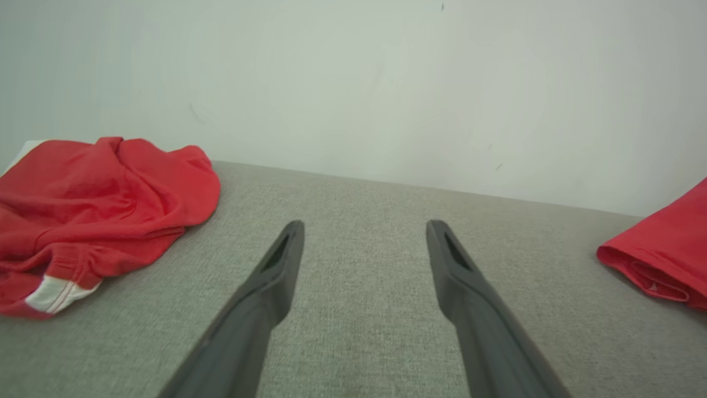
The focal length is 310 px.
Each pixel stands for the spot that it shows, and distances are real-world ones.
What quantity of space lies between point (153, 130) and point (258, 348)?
2.005ft

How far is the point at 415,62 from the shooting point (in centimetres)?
51.2

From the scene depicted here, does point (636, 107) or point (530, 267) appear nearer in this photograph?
point (530, 267)

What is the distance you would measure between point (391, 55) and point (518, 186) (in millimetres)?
348

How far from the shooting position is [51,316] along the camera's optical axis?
17.3 cm

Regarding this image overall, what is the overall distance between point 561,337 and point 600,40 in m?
0.538

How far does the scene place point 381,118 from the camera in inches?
21.57

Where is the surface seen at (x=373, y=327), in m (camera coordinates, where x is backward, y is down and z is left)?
(-0.190, 0.082, -0.013)

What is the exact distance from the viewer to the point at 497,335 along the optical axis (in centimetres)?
6.1

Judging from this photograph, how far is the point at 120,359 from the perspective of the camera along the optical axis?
0.157 meters

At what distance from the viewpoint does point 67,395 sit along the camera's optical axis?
13.8 centimetres

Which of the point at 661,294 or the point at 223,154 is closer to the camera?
the point at 661,294

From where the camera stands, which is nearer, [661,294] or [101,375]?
[101,375]

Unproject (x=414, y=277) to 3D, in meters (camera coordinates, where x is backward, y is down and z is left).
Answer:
(-0.234, 0.061, -0.048)

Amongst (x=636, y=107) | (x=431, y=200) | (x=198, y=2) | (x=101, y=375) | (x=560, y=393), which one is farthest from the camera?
(x=636, y=107)

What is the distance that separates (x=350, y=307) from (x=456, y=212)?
0.199 meters

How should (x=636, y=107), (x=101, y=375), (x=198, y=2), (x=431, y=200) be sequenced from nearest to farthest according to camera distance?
(x=101, y=375), (x=431, y=200), (x=198, y=2), (x=636, y=107)

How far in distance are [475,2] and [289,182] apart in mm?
405

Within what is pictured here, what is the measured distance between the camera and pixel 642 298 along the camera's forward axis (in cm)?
24.6

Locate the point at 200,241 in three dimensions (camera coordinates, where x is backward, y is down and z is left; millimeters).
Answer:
(-245, 34, 124)

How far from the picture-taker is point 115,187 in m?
0.250

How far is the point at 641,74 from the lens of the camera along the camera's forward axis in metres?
0.515

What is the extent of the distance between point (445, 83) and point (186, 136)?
46.5 cm
